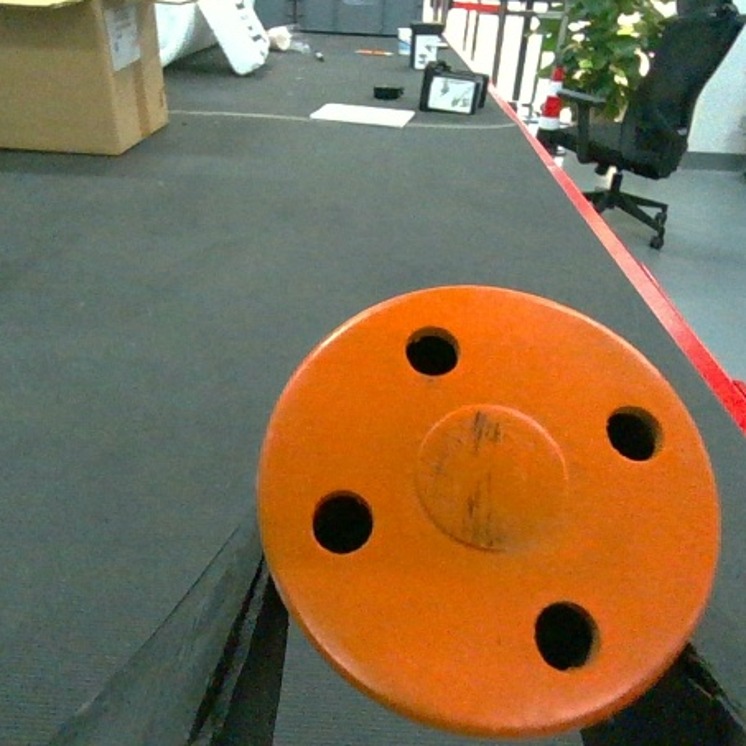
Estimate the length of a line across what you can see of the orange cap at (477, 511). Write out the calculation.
Actual size ≈ 4.7 cm
Endpoints: (259, 511), (718, 511)
Apparent size = 718 - 259 = 459 px
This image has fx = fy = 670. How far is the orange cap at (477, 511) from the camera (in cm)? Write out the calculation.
Depth = focal length * actual size / apparent size = 670 * 4.7 / 459 = 6.9 cm
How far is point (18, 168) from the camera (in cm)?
107.0
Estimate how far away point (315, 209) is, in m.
0.97
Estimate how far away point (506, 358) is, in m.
0.07
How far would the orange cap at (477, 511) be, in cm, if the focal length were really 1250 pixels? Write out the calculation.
Depth = focal length * actual size / apparent size = 1250 * 4.7 / 459 = 12.8 cm
